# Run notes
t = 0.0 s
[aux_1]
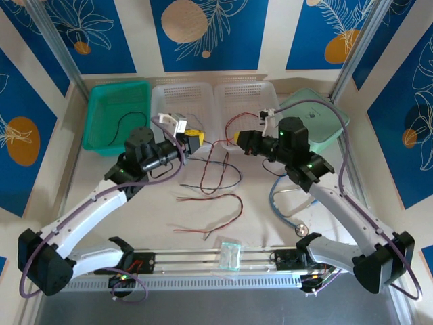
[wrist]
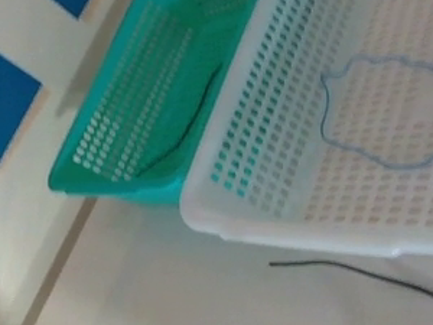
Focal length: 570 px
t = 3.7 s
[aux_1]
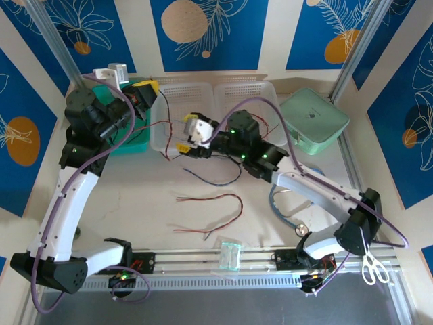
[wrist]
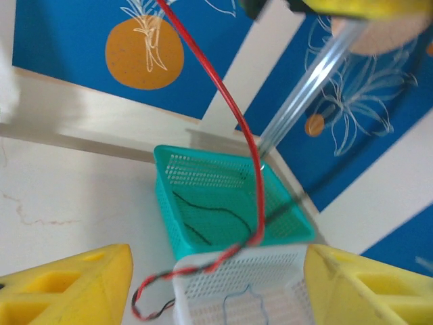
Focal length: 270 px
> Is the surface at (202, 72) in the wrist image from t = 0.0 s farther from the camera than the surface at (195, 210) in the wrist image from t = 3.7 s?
yes
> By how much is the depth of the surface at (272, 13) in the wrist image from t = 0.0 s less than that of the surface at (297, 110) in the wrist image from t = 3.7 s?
213 mm
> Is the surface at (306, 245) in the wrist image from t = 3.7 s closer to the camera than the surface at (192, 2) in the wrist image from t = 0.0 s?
yes
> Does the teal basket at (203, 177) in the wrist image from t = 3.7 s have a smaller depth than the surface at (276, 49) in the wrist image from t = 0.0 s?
no
